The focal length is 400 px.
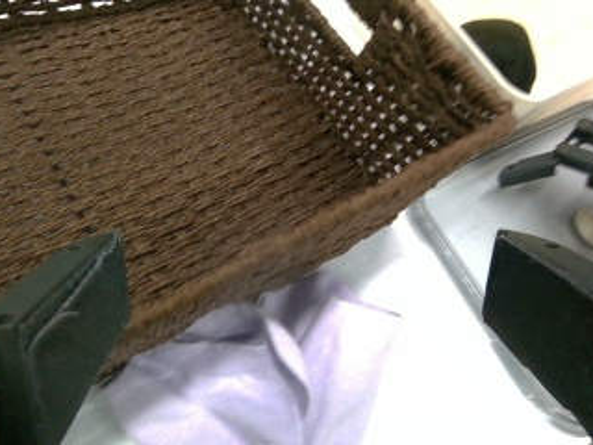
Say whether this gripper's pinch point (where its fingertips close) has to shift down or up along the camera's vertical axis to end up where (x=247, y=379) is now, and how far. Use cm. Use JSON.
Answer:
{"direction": "down", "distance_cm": 8.1}

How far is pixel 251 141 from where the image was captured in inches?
11.39

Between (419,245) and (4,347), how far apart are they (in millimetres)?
278

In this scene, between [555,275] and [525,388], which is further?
[525,388]

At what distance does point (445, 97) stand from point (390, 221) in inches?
3.90

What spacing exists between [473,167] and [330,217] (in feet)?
0.789

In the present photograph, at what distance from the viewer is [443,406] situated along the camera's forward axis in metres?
0.256

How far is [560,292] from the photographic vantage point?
7.6cm

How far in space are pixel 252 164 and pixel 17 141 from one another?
0.498ft

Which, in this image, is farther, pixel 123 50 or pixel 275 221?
pixel 123 50

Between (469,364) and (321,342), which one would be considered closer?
(321,342)

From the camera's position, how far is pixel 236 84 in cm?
30.8

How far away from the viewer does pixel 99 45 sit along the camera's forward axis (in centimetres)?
28.7

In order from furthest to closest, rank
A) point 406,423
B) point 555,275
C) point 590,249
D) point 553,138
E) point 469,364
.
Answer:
point 553,138
point 590,249
point 469,364
point 406,423
point 555,275

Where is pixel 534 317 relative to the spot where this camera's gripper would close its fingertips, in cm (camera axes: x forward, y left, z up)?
(-3.2, -4.5, -1.1)

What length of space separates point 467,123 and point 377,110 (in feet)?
0.214

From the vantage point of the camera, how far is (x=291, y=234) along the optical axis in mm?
146

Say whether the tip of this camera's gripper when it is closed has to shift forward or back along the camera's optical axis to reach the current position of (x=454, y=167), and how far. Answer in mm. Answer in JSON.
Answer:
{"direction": "forward", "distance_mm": 72}

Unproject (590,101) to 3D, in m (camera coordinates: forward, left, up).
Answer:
(0.430, -0.298, 0.124)

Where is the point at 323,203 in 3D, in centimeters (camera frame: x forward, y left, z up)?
(28.5, -1.8, 1.4)

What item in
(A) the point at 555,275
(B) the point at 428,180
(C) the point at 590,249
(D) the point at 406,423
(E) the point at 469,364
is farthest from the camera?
(C) the point at 590,249

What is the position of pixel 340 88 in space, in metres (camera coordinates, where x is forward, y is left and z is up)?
(0.281, -0.029, 0.093)

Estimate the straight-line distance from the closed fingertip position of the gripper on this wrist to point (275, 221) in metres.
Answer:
0.155

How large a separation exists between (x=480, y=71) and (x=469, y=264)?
5.42 inches

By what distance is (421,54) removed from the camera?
0.217m

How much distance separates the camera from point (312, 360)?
222 mm

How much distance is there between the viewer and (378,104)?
25.8 centimetres
